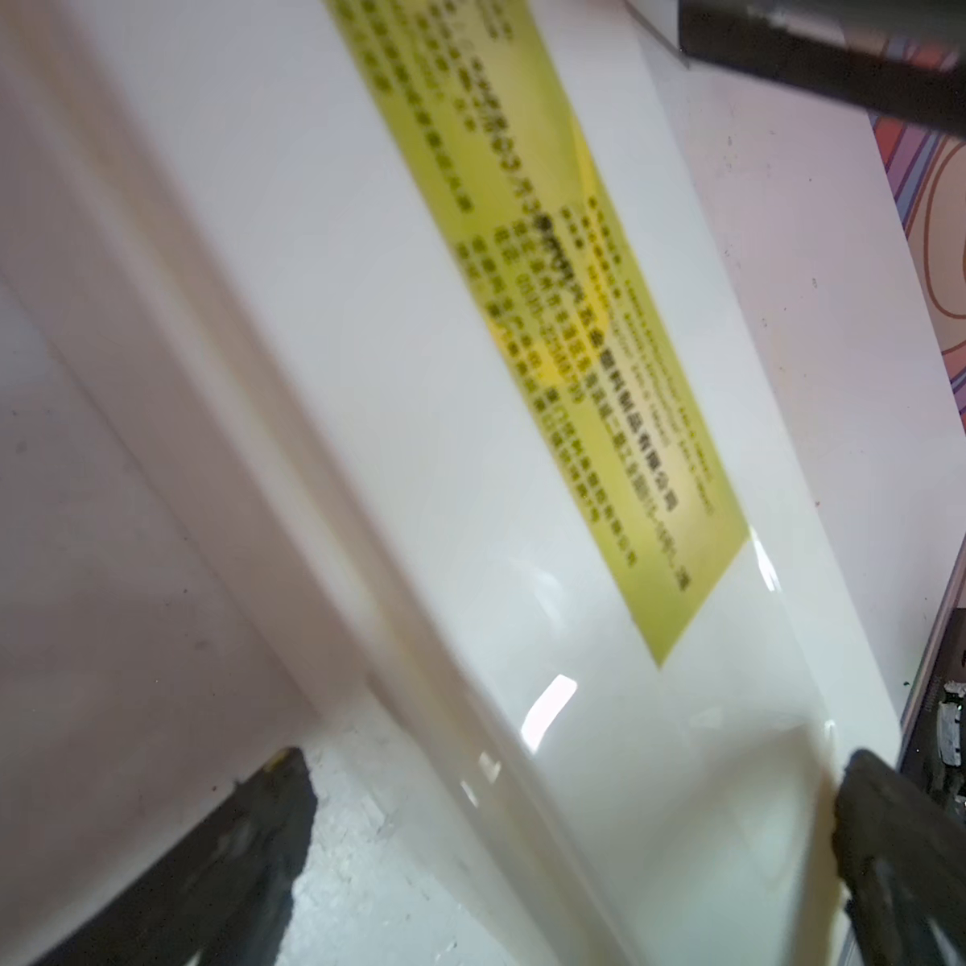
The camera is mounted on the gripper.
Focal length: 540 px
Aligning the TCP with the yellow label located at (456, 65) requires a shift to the left.
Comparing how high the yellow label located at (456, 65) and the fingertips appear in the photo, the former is higher.
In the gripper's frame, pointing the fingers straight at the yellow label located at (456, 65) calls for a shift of 12 mm to the left and 99 mm up.
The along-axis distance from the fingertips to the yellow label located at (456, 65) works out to 13 mm.
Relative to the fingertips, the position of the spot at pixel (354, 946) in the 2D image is lower.
